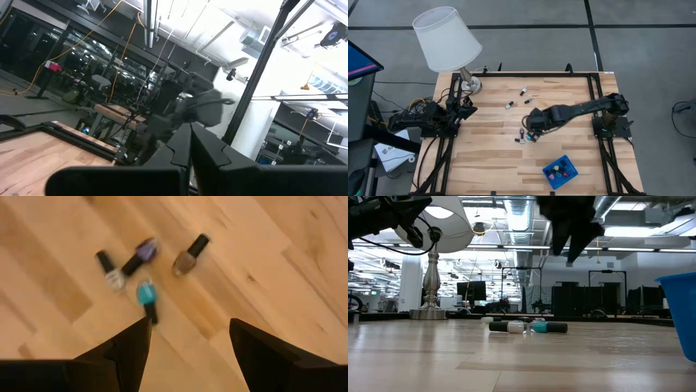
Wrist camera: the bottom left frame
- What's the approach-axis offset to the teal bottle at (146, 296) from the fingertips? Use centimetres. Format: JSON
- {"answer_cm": 12.3}
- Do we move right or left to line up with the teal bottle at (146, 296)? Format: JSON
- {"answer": "left"}
